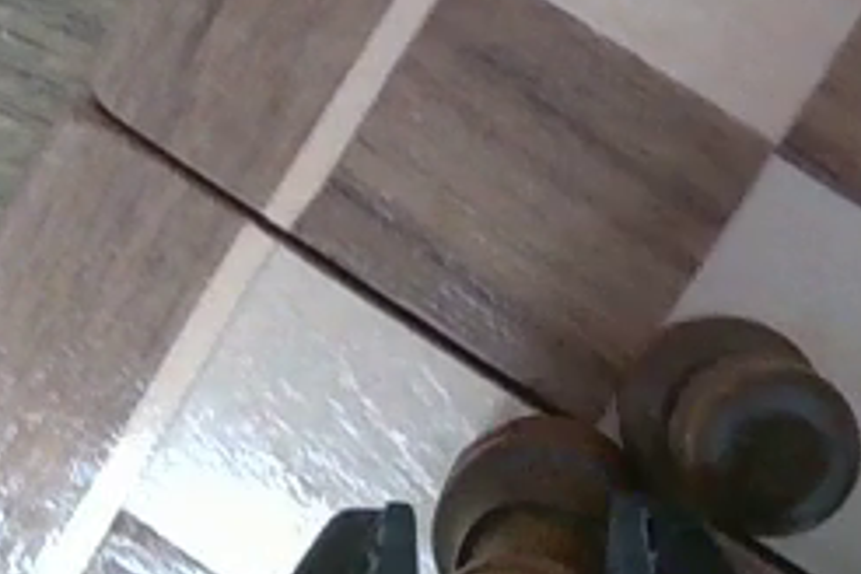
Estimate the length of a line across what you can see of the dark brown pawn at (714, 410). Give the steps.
Real span ≈ 1.9 cm
Opposite edges: (651, 347), (824, 520)
Span in the image = √((824 - 651)² + (520 - 347)²) = 245 px
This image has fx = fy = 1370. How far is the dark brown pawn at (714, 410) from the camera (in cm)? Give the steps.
Distance from the camera = focal length × real span / span in the image = 1370 × 1.9 / 245 = 10.6 cm
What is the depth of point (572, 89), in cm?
11.6
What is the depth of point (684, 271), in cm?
11.4
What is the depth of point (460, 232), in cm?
11.7
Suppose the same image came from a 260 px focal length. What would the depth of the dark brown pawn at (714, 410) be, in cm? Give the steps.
Distance from the camera = focal length × real span / span in the image = 260 × 1.9 / 245 = 2.0 cm
